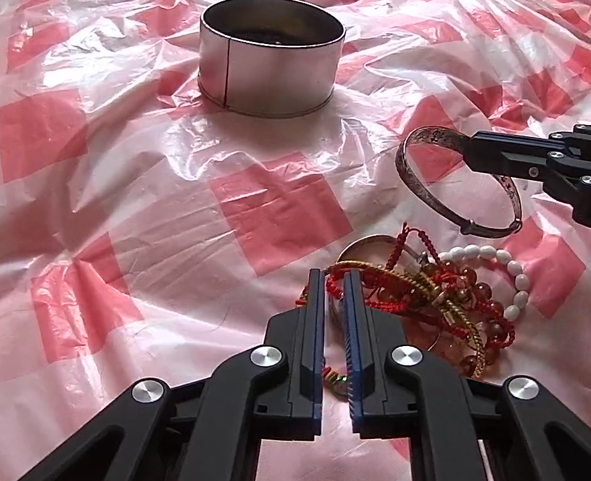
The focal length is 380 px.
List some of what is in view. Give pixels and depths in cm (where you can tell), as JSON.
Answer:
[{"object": "white bead bracelet", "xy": [515, 269]}, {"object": "round metal tin", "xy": [269, 80], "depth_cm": 21.3}, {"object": "bangle", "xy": [414, 173]}, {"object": "crinkled pink-and-white checked plastic sheet", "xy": [52, 154], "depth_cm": 17.3}]

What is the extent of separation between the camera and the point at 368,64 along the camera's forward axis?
0.269 meters

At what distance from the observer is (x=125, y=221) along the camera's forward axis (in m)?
0.176

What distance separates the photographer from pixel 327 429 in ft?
0.446

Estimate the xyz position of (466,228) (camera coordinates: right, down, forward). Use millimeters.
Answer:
(99, -5, 206)

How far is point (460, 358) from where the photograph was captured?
0.160m

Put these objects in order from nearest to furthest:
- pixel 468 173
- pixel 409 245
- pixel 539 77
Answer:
pixel 409 245, pixel 468 173, pixel 539 77

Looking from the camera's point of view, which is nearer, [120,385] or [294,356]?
[294,356]

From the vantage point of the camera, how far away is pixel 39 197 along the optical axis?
0.167m

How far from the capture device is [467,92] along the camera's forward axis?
270 mm

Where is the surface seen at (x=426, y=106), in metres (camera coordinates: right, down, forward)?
(0.090, -0.091, 0.239)

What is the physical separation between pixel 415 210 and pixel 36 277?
20.5 centimetres

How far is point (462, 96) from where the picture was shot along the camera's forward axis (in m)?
0.255

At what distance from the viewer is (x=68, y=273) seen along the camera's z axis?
0.541 ft

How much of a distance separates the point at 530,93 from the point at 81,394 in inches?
16.42

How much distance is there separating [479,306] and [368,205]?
3.10 inches

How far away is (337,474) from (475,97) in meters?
0.286

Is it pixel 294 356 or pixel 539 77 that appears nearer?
pixel 294 356
